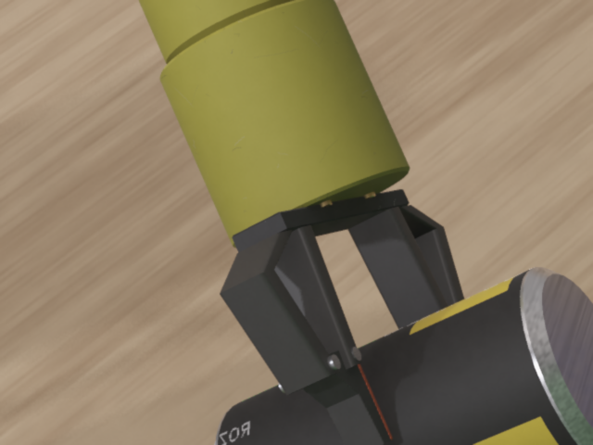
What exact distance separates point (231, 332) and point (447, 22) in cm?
18.8

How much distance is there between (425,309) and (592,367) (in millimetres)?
78

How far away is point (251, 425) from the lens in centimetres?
56.7

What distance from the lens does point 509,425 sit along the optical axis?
0.519m

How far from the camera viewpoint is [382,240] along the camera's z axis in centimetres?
60.1

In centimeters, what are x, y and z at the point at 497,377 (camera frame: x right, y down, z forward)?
(5.8, 4.5, 51.9)

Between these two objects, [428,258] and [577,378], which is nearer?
[577,378]

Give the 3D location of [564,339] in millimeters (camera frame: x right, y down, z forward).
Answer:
(79, 34, 528)

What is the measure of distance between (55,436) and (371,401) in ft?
0.607

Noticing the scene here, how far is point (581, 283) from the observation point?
719 millimetres

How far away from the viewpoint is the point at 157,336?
0.703m

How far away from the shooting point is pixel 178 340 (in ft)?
2.302

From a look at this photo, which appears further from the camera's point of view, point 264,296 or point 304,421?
point 304,421

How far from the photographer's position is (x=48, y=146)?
758 mm

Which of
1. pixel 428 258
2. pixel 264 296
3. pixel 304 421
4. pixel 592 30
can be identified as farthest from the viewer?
pixel 592 30

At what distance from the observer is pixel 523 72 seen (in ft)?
2.572

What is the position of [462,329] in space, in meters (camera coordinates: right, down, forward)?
(0.049, 0.032, 0.533)

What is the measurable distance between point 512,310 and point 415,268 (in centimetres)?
7.8

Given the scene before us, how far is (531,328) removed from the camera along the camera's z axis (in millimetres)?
518

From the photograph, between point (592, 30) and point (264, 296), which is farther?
point (592, 30)

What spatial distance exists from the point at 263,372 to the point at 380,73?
0.159 meters

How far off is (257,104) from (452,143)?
0.227 metres

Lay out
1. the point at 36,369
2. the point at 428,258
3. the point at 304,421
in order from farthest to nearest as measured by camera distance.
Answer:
the point at 36,369 → the point at 428,258 → the point at 304,421
